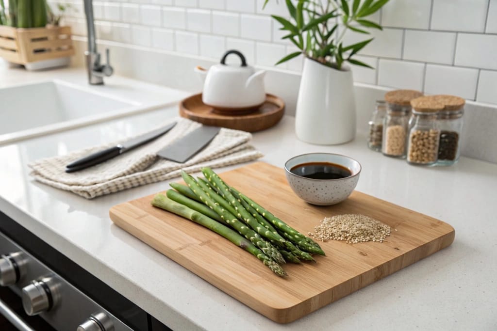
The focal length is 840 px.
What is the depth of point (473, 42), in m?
1.388
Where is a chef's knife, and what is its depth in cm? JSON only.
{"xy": [116, 149], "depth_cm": 141.3}
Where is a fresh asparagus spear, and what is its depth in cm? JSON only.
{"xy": [217, 229], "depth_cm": 114.6}
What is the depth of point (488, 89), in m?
1.394
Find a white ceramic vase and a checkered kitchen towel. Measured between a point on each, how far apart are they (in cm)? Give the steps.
White ceramic vase: at (325, 104), depth ≈ 147.6 cm
Checkered kitchen towel: at (142, 162), depth ≈ 136.5 cm
Difference in the image plane ≈ 32.2 cm
Depth difference = 147.6 - 136.5 = 11.1 cm
Straight-line distance = √(difference in the image plane² + depth difference²) = √(32.2² + 11.1²) = 34.1 cm
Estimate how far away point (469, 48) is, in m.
1.395
